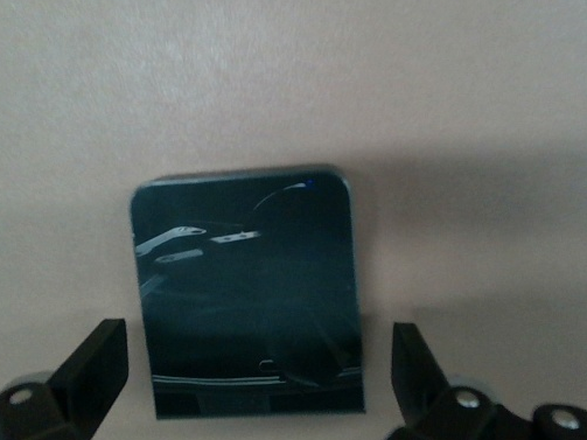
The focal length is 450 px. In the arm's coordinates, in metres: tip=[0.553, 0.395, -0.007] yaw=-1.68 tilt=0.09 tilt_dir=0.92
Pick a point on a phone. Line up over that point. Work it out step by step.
Phone: at (250, 290)
Going straight down, the gripper lands at: (263, 333)
Offset right in the image ≈ -0.002 m
Offset up in the image ≈ 0.022 m
Image right, in the arm's axes = (cos(yaw), sin(yaw)) = (cos(-1.68), sin(-1.68)) = (-0.109, -0.994)
Image up, in the arm's axes = (-sin(yaw), cos(yaw)) = (0.994, -0.109)
Move = offset right × image right + offset up × image up = -0.002 × (-0.109, -0.994) + 0.022 × (0.994, -0.109) = (0.022, 0.000) m
Goal = tip + move = (0.553, 0.395) + (0.022, 0.000) = (0.575, 0.395) m
Distance to move = √(0.022² + 0.000²) = 0.022 m
Lined up before moving (within 0.02 m)? 0.022 ≥ 0.02, so no
